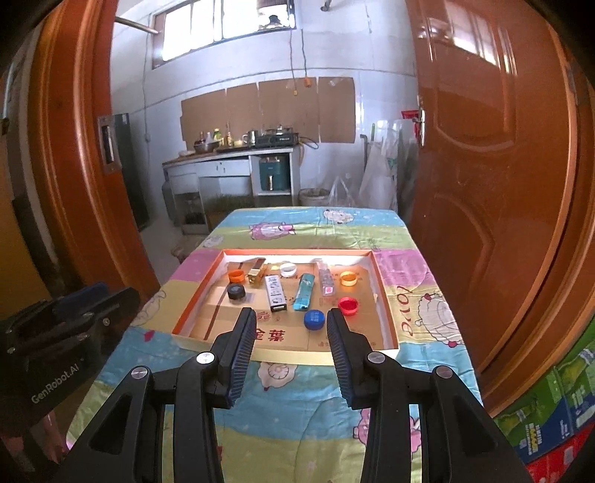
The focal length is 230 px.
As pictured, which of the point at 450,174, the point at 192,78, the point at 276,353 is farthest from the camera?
the point at 192,78

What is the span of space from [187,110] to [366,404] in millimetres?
2711

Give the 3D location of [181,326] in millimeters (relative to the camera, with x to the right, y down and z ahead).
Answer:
(-165, 107, 298)

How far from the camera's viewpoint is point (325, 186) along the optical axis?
213.0 centimetres

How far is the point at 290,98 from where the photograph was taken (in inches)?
69.88

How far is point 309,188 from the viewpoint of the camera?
2162 millimetres

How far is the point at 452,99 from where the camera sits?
51.4 cm

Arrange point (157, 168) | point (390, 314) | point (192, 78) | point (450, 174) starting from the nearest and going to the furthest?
point (390, 314) < point (450, 174) < point (192, 78) < point (157, 168)

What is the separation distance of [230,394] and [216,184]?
2.228m

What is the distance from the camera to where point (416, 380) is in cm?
6.7

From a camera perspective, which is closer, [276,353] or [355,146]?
[276,353]

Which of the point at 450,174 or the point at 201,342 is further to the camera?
the point at 450,174

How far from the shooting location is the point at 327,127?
1.872 meters

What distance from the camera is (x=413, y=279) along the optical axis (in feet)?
1.283

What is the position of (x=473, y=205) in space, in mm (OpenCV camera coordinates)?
(549, -150, 528)

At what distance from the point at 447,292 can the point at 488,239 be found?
305 millimetres

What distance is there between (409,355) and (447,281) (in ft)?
2.035

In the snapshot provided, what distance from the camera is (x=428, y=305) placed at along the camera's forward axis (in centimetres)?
33.0

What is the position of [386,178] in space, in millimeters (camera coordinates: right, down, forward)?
(606, -495, 1360)

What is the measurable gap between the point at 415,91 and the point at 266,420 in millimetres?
2464

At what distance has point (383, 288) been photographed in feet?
1.077

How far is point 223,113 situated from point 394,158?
1679 mm

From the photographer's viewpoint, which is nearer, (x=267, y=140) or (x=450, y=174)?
(x=450, y=174)
